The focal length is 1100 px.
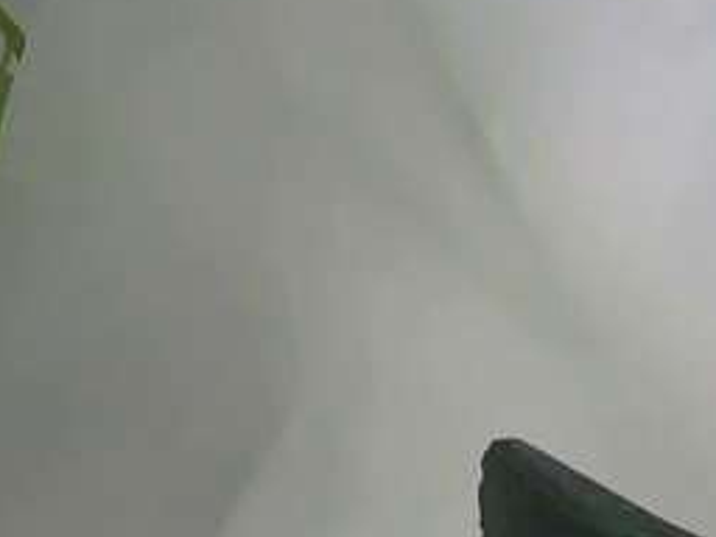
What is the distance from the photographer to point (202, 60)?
0.178m

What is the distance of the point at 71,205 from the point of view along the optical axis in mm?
172

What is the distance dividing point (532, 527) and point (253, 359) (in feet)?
0.261

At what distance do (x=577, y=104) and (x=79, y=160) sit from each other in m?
0.101

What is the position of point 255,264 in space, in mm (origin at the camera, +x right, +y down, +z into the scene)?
(-18, -1, 193)

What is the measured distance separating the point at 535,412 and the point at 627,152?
57mm

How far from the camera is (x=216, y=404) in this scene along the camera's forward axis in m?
0.196

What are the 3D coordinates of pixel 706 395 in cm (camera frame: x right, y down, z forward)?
(7.9, 3.0, 26.5)

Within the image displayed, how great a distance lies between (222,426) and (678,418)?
0.116m

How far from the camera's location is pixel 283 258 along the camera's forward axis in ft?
0.643

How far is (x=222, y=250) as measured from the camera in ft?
0.620

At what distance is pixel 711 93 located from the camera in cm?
24.0

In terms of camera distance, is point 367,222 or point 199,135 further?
point 367,222

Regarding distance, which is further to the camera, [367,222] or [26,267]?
[367,222]

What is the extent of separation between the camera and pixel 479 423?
231mm

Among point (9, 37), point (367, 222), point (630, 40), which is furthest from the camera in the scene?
point (630, 40)

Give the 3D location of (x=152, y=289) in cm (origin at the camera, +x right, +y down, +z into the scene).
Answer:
(-3.5, 0.4, 18.4)

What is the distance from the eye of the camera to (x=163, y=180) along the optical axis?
0.180 meters

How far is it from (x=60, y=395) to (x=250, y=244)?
0.138 ft

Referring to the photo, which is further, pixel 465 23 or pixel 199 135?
pixel 465 23

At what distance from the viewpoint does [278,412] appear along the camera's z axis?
0.669 ft

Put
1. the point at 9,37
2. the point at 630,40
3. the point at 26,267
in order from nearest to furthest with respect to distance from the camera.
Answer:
1. the point at 9,37
2. the point at 26,267
3. the point at 630,40

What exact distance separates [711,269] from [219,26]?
0.431 feet
